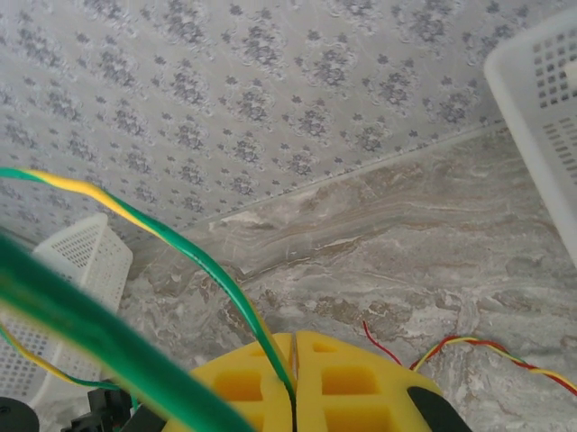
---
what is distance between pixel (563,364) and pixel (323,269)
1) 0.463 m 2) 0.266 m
2
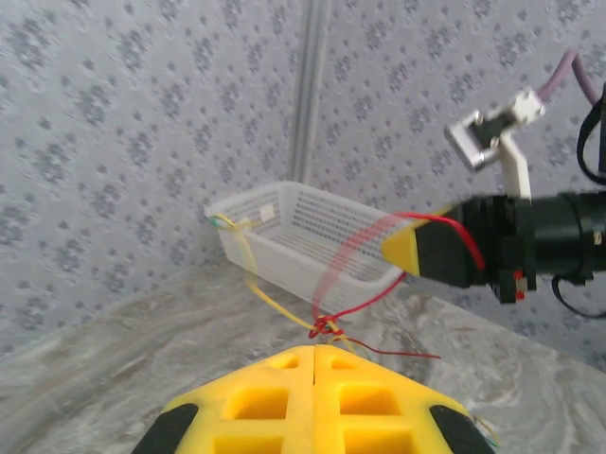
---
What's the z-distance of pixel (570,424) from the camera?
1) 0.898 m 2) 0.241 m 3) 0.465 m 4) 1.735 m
3
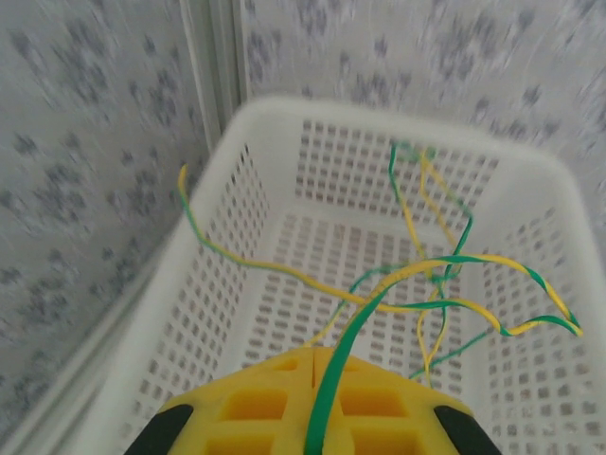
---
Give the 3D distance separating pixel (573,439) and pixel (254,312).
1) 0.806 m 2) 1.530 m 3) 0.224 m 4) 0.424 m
3
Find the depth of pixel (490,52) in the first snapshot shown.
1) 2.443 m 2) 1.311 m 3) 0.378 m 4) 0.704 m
3
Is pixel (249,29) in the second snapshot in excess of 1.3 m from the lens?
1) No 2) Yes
1
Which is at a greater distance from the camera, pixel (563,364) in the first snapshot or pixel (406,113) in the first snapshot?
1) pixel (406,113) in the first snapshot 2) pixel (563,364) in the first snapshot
1
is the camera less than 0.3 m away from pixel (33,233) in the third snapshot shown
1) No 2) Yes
2
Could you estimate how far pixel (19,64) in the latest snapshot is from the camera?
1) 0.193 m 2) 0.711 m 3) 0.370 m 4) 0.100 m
1
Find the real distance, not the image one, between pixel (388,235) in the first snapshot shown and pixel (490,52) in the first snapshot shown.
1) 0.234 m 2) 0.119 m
1
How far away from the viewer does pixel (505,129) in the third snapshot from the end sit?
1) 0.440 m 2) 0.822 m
1
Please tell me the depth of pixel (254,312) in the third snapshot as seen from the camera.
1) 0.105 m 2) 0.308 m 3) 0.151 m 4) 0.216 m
2
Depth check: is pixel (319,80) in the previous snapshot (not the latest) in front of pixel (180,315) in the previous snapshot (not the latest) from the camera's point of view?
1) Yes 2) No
2
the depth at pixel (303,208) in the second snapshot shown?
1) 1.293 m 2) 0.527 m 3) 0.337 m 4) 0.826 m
4
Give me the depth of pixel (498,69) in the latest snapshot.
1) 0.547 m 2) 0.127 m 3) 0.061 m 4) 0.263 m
4
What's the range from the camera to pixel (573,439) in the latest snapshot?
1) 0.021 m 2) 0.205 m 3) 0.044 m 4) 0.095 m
2
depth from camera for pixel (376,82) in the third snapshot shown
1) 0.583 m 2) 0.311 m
2
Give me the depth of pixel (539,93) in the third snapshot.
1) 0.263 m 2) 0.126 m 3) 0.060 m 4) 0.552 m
1
